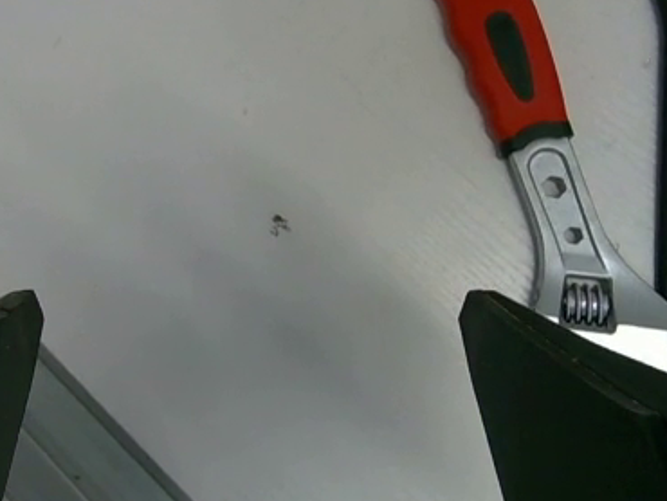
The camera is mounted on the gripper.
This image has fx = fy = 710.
closer one (the spot at pixel (658, 476), the spot at pixel (217, 141)) = spot at pixel (658, 476)
closer one (the spot at pixel (11, 413), the spot at pixel (26, 480)) = spot at pixel (11, 413)
Euclidean distance the spot at pixel (11, 413) to the spot at pixel (98, 482) (centimetres) = 21
Euclidean the spot at pixel (217, 141)–the spot at pixel (658, 476) (centimetres) = 26
depth at the spot at pixel (51, 54) (centimetres) = 33
Euclidean the spot at pixel (51, 54)–the spot at pixel (26, 480) (centimetres) = 21
